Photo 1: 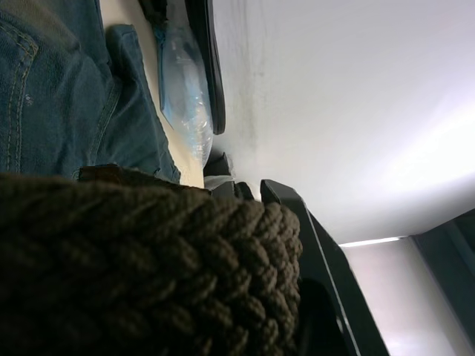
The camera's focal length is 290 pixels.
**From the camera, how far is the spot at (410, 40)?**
750 millimeters

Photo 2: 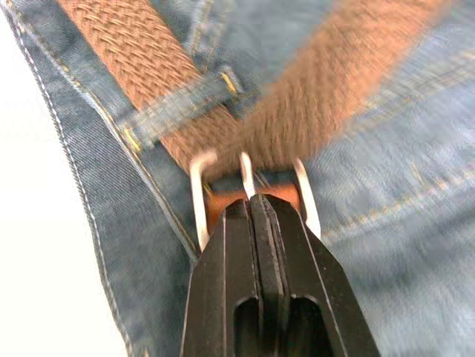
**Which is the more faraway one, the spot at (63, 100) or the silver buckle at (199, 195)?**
the spot at (63, 100)

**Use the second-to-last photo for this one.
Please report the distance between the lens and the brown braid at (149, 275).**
50 millimeters

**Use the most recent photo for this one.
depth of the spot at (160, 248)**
103 millimeters

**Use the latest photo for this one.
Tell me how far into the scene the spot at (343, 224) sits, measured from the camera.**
103 millimeters

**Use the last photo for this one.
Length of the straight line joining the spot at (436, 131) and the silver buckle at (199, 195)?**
91 millimeters

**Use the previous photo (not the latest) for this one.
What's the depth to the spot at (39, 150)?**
213 millimeters

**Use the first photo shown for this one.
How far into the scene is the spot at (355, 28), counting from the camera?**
712 millimeters

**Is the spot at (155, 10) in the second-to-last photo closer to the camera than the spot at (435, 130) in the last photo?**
no

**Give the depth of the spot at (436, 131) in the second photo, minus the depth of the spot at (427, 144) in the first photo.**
-1027 millimeters

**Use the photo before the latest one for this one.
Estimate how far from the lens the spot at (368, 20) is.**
695 millimeters

